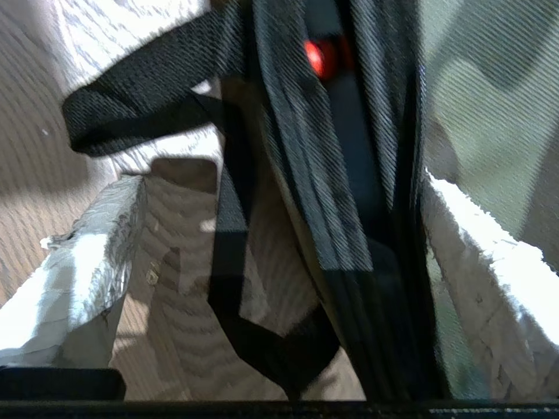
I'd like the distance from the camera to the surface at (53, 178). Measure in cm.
26.3
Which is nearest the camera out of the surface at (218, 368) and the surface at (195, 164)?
surface at (195, 164)
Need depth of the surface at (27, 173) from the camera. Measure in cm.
25.8
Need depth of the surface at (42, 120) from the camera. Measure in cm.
25.5
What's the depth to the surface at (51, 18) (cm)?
24.7
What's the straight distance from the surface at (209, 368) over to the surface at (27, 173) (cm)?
21.0
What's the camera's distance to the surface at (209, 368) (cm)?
31.3
